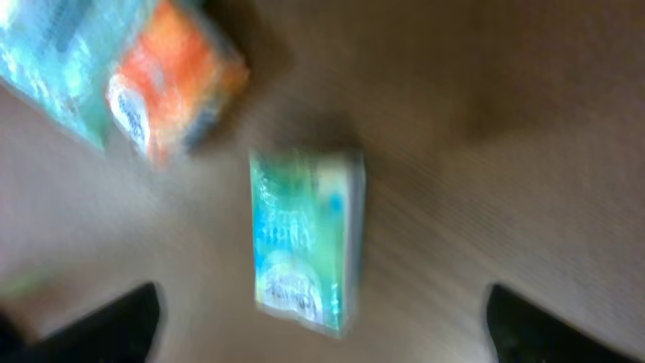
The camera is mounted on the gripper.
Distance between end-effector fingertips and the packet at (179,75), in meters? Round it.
0.13
